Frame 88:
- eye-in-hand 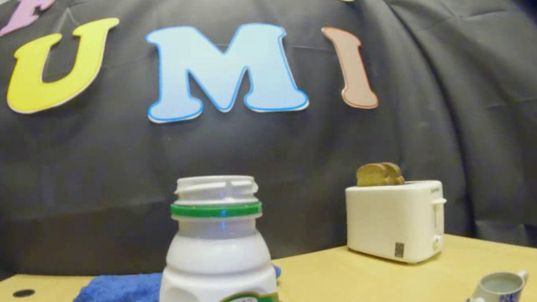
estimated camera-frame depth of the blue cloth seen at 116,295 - 10.9in
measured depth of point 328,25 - 28.6in
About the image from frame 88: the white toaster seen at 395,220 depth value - 17.6in
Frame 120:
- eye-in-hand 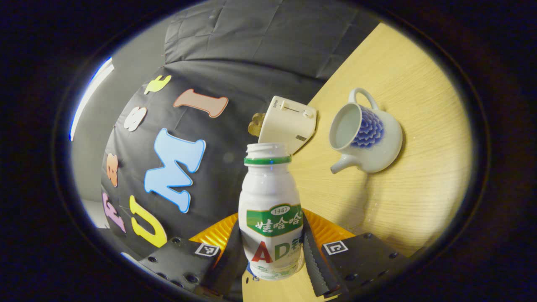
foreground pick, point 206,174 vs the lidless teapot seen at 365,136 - the lidless teapot seen at 365,136
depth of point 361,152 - 4.3in
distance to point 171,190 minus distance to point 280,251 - 15.1in
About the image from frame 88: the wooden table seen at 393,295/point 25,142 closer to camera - the wooden table seen at 393,295
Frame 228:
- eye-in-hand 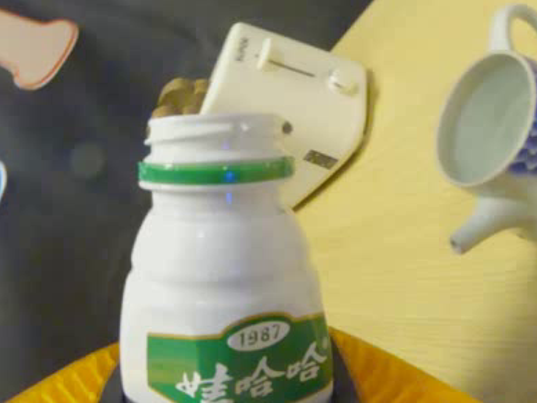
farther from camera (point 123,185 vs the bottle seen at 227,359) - point 123,185
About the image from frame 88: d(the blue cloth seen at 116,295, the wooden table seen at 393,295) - 16.9in
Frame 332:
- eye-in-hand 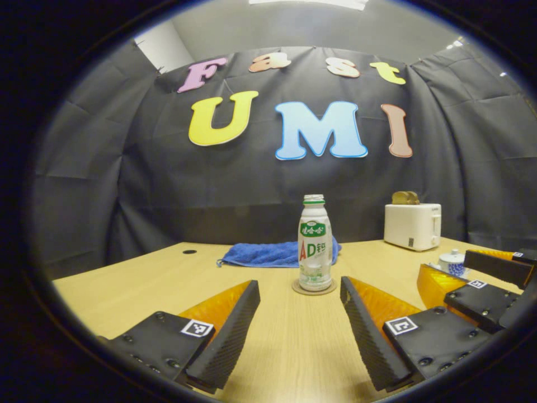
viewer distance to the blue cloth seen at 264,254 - 20.3in
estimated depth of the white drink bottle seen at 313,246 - 11.9in
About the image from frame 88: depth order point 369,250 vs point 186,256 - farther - point 369,250
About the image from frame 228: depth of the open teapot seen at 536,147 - 5.1in
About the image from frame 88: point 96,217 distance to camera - 17.6in
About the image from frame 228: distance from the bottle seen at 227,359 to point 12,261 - 19.2in
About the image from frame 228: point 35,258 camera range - 19.1in
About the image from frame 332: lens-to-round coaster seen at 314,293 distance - 12.0in
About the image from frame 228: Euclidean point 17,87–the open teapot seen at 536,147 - 24.2in
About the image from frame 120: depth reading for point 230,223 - 4.3in
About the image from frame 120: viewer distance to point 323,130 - 14.4in
